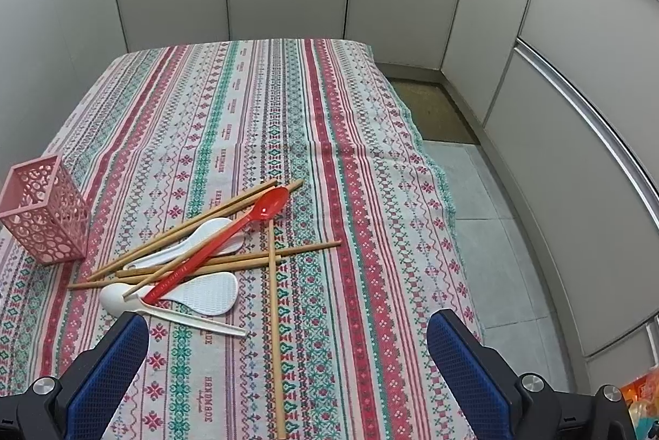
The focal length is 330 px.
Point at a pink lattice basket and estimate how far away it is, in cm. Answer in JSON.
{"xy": [43, 209], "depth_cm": 25.2}
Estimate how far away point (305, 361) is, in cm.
27.7
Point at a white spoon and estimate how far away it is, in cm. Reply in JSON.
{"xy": [208, 229], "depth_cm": 35.0}
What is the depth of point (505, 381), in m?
0.065
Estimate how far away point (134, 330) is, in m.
0.098
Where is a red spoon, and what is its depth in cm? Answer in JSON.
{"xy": [271, 202], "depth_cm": 35.3}
